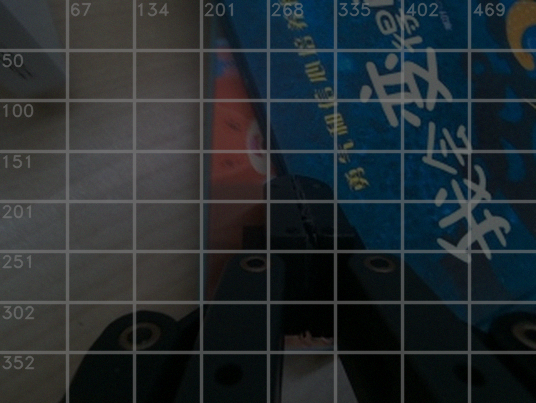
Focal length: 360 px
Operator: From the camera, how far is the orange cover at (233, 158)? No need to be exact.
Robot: Approximately 4 inches.
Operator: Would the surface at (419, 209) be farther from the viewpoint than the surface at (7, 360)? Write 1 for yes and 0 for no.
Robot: 1
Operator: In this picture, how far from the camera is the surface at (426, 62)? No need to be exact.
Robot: Approximately 6 inches.
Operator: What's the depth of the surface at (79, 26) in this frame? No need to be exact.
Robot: Approximately 5 inches.
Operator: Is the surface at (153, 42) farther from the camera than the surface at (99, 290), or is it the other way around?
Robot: The surface at (153, 42).
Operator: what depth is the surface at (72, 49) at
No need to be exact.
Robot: Approximately 5 inches.
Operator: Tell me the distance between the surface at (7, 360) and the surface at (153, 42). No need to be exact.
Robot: Approximately 4 inches.
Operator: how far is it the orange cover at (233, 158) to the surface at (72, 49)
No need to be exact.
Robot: Approximately 3 inches.
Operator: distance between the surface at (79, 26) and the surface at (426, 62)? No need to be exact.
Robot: Approximately 5 inches.
